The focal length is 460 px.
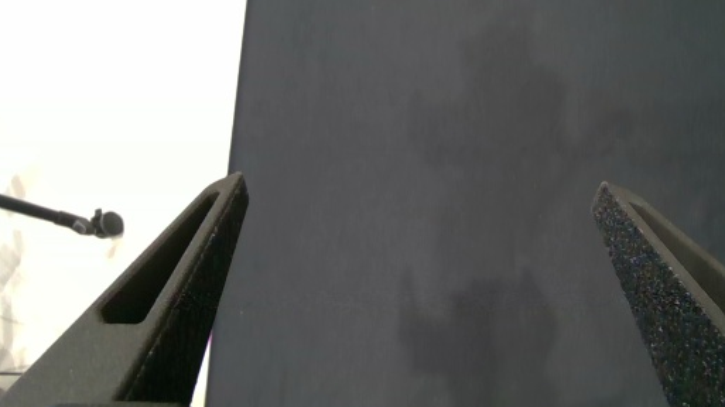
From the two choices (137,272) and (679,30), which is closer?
(137,272)

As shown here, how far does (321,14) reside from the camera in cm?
47.8

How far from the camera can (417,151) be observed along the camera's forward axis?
0.429 metres

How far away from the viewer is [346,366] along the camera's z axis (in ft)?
1.373

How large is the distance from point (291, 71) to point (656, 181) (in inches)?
13.97

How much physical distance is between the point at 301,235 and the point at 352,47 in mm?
195

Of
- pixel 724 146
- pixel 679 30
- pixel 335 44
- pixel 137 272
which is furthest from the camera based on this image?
pixel 335 44

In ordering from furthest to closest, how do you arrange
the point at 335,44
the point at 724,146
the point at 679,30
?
the point at 335,44 → the point at 679,30 → the point at 724,146

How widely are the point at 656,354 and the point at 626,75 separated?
36.5cm

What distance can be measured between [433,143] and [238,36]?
0.814 ft

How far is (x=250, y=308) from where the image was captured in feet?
1.485

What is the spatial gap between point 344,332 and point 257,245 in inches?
4.81

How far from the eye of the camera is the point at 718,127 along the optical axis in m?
0.360

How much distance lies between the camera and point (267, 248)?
0.457 meters

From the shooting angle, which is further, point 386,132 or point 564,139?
point 386,132

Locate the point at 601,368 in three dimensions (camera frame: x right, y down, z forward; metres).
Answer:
(0.194, 0.134, 0.360)

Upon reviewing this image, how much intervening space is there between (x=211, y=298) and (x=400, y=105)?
367mm

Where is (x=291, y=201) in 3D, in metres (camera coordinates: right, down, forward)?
(-0.069, -0.002, 0.457)

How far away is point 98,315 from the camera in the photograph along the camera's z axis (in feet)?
0.257

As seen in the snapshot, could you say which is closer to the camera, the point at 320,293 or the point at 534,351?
the point at 534,351

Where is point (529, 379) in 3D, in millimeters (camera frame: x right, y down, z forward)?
(140, 147, 375)

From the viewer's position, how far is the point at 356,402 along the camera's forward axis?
1.350ft

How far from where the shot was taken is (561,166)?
39.1 cm
